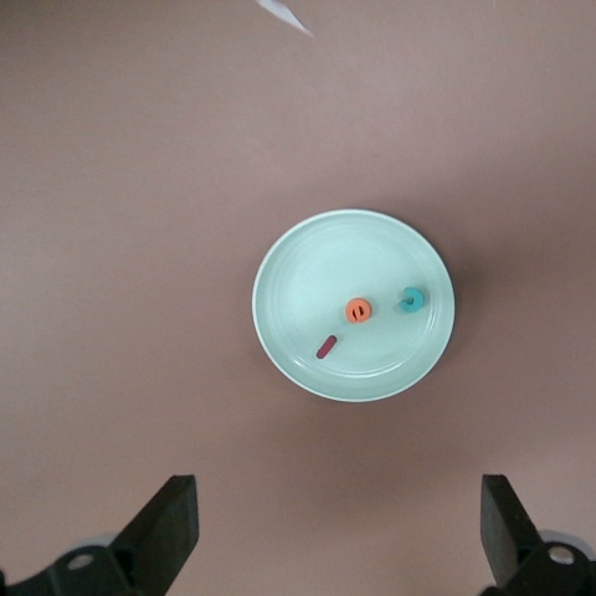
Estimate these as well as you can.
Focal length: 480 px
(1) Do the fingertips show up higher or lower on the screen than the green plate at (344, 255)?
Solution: lower
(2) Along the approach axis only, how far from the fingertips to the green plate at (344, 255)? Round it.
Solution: 32 cm
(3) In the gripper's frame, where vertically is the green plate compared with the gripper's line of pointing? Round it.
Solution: up by 8 cm
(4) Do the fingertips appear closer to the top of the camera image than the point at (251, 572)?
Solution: yes
